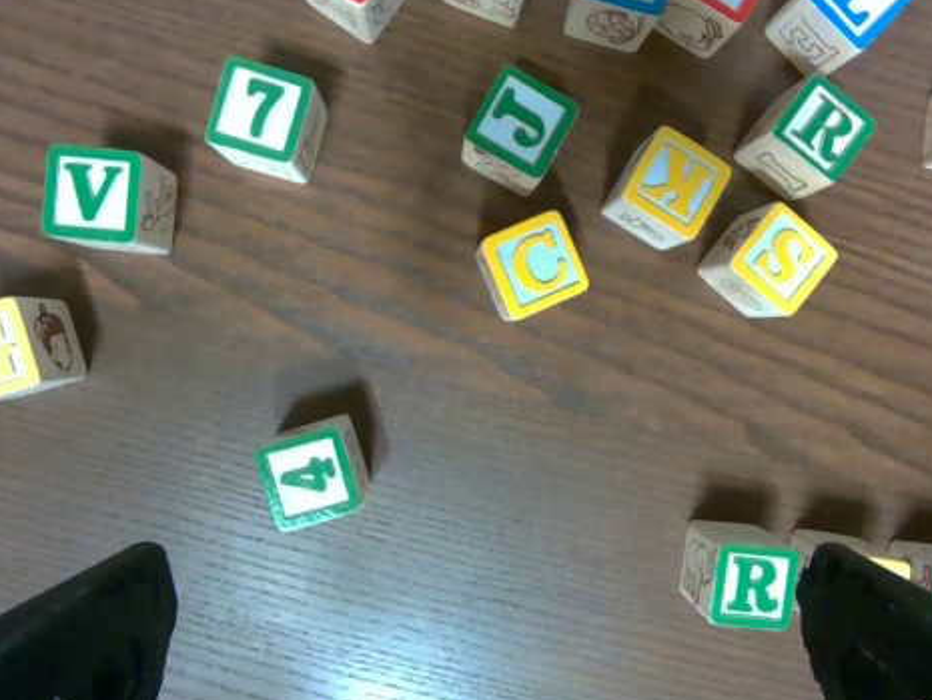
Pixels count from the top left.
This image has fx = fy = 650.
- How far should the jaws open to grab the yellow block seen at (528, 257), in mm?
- About 32 millimeters, judging by the image.
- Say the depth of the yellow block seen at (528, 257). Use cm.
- Close to 22.3 centimeters.
